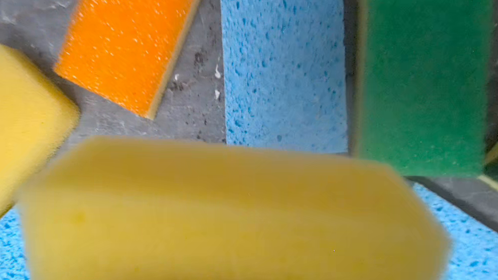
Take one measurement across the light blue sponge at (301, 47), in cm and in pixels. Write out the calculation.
Real span ~ 7.3 cm
Opposite edges: (223, 49), (344, 46)
Span in pixels = sqrt((344 - 223)**2 + (49 - 46)**2) = 121 px
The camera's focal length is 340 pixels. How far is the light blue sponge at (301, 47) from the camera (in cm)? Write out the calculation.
Depth = focal length * real span / span in pixels = 340 * 7.3 / 121 = 20.5 cm
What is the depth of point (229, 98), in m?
0.21
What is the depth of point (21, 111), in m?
0.22
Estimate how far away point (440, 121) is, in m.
0.19
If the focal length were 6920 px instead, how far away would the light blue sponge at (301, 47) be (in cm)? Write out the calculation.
Depth = focal length * real span / span in pixels = 6920 * 7.3 / 121 = 417.5 cm
